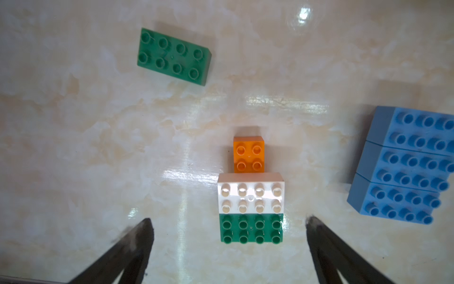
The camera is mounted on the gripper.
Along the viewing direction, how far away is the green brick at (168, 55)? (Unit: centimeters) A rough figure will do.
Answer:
15 cm
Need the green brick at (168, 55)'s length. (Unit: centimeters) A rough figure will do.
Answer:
6 cm
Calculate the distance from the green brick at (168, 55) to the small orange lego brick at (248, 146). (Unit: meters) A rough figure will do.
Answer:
0.11 m
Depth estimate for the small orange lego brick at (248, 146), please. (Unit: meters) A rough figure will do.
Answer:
0.16 m
